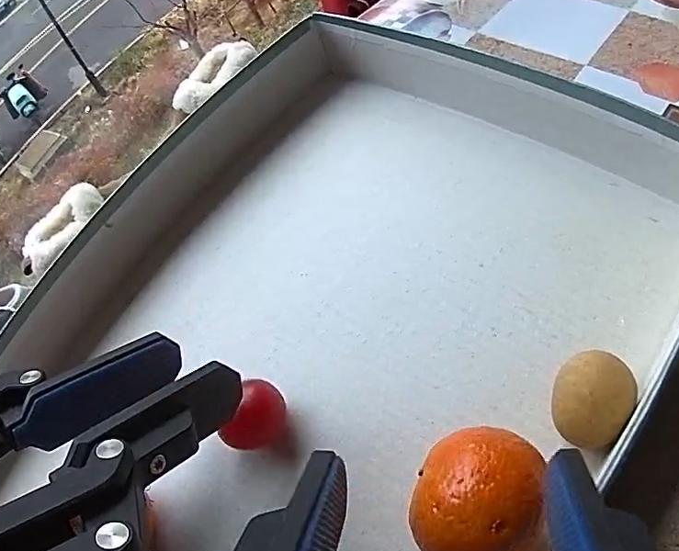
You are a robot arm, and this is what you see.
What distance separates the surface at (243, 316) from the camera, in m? 0.209 m
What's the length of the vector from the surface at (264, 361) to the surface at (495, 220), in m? 0.097 m
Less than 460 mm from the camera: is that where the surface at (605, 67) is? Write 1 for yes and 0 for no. 1
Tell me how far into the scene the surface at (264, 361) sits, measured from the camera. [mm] 195 mm
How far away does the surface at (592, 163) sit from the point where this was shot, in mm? 203 mm
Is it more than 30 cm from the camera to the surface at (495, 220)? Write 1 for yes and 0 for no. 0
